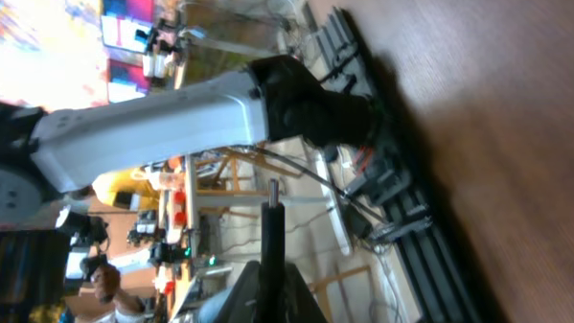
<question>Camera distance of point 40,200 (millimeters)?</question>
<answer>255 mm</answer>
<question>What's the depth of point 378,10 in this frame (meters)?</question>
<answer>0.404 m</answer>
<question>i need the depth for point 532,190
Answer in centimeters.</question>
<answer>24.2 cm</answer>
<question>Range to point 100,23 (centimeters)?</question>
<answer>227.1 cm</answer>
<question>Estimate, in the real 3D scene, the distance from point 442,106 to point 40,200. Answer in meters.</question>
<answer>0.379 m</answer>
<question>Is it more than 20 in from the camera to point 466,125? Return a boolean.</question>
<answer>false</answer>
